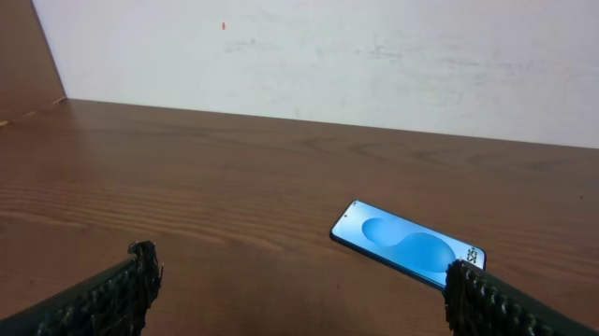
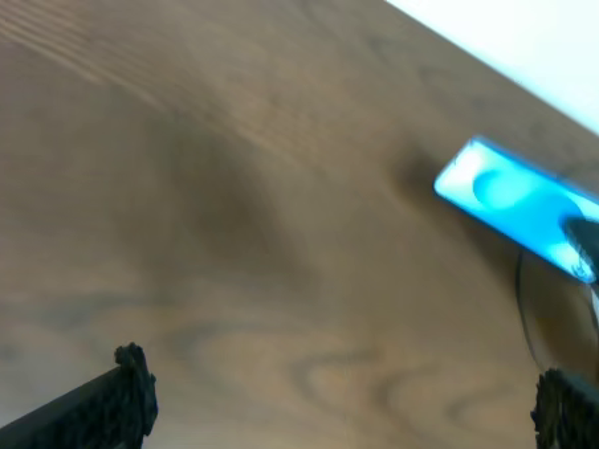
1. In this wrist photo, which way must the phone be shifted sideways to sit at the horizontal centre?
Left.
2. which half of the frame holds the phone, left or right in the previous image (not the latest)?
Right.
